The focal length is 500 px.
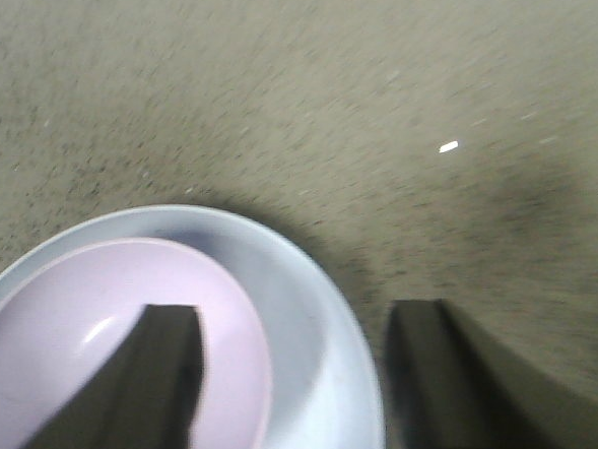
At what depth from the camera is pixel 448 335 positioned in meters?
0.097

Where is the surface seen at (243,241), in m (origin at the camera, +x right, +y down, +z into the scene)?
(-0.029, 0.009, 0.263)

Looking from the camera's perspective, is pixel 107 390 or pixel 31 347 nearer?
pixel 107 390

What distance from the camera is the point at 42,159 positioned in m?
0.318

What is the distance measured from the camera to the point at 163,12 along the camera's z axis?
1.194ft

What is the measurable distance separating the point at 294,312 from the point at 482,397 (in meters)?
0.181

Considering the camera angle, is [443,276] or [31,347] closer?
[31,347]

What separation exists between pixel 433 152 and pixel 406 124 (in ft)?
0.084

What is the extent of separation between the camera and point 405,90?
1.090ft

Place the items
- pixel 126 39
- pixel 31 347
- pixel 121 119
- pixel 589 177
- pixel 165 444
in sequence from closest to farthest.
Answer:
pixel 165 444, pixel 31 347, pixel 589 177, pixel 121 119, pixel 126 39

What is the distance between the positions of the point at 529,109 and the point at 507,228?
0.087m

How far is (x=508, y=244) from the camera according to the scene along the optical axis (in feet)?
0.953

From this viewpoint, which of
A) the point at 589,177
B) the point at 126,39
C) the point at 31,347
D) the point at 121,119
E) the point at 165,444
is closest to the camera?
the point at 165,444

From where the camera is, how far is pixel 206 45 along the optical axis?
1.154 feet

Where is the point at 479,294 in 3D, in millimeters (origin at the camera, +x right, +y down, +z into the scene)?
(99, 38, 280)

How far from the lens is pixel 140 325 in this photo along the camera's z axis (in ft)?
0.325

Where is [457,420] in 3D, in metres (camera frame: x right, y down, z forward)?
(0.024, 0.029, 0.077)

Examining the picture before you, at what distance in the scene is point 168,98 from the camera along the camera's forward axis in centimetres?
33.5

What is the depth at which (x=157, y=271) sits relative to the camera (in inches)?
9.76

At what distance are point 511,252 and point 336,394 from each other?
128 mm

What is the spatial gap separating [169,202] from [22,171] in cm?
9.7

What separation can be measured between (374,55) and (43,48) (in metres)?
0.234

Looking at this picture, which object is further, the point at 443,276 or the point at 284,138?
the point at 284,138
